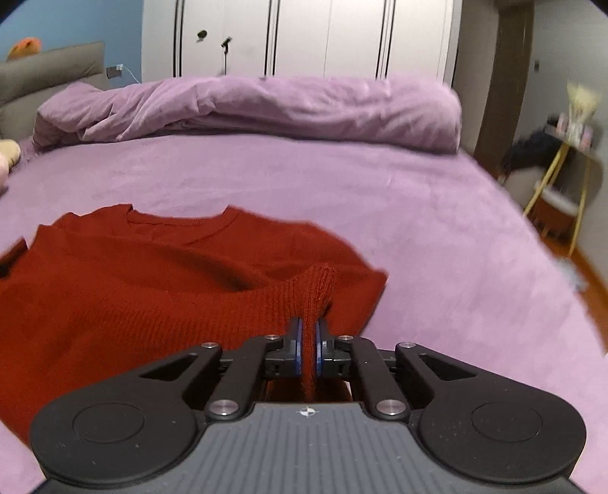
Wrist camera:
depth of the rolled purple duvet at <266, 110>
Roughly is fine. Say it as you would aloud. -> Six hundred sixty-five millimetres
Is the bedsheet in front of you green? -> No, it's light purple
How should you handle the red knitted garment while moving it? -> Keep a steady grip on the fabric and move it slowly so the knit doesn't snag or stretch.
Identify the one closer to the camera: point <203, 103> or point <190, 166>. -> Point <190, 166>
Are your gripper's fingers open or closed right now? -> Closed, or nearly so
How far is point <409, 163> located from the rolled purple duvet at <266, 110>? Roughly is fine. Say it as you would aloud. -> Three hundred eighty-five millimetres
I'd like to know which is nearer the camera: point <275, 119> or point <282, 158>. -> Point <282, 158>
